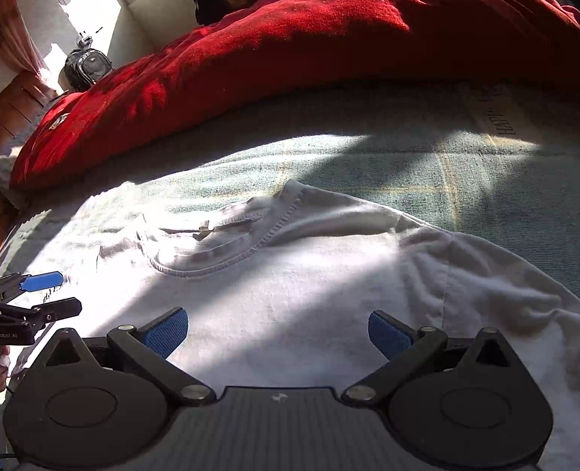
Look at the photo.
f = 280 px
| camera-to-spot at pixel <212, 325> distance | 7.8 inches. |
| camera-to-spot at pixel <191, 264> distance | 9.4 inches. |
| camera-to-spot at pixel <230, 109> distance | 14.9 inches. |
